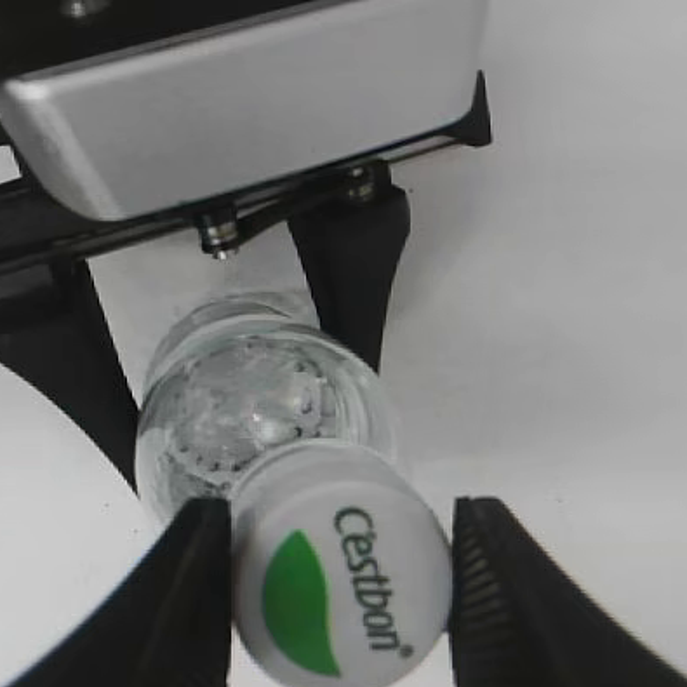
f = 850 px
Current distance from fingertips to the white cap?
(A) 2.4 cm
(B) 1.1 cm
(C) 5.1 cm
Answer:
(B) 1.1 cm
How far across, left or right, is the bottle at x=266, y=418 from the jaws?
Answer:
1.4 cm left.
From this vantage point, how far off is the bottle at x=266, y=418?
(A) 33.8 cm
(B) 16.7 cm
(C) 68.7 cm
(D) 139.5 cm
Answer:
(B) 16.7 cm
